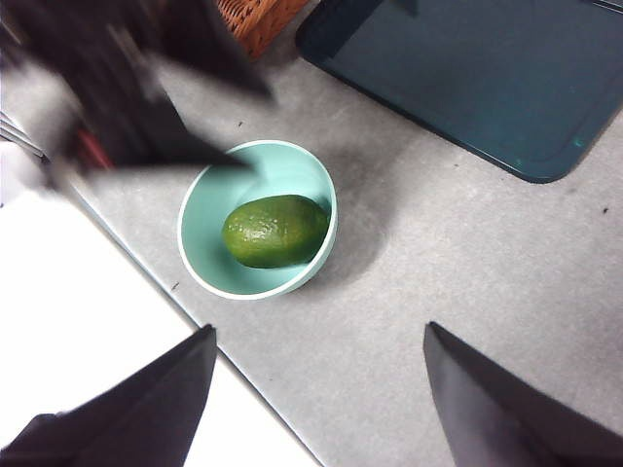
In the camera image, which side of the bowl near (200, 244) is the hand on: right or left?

right

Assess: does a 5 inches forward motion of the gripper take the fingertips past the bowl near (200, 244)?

no

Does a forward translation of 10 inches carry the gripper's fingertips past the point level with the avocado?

yes

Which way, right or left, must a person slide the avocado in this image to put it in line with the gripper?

right

